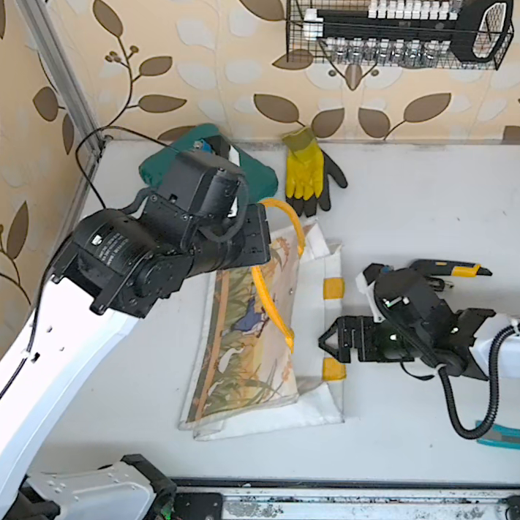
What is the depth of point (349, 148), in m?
1.228
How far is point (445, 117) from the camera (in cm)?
120.4
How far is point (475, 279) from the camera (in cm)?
99.5
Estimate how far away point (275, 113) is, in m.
1.204
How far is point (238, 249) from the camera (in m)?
0.560
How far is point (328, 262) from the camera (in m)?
0.948
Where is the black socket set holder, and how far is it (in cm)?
(475, 25), 84.8 cm
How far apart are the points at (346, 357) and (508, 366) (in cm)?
25.4
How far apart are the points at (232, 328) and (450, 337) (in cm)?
38.8
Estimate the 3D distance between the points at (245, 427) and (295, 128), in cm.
65.3
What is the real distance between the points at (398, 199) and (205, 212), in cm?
71.2
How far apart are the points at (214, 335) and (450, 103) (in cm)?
69.6
